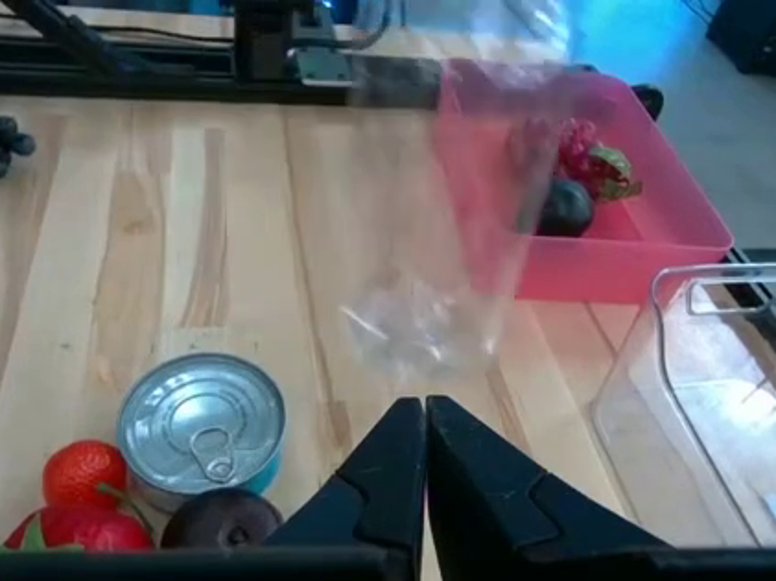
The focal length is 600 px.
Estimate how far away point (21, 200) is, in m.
0.446
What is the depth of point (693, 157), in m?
2.366
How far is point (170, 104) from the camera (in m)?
0.560
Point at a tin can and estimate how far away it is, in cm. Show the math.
Position in the image: (199, 439)
Edge pixels: (118, 445), (284, 410)
Apparent size = √((284 − 118)² + (445 − 410)²) = 170 px
Physical size ≈ 8.4 cm
Distance from the camera = focal length × physical size ÷ apparent size = 600 × 8.4 ÷ 170 = 29.6 cm
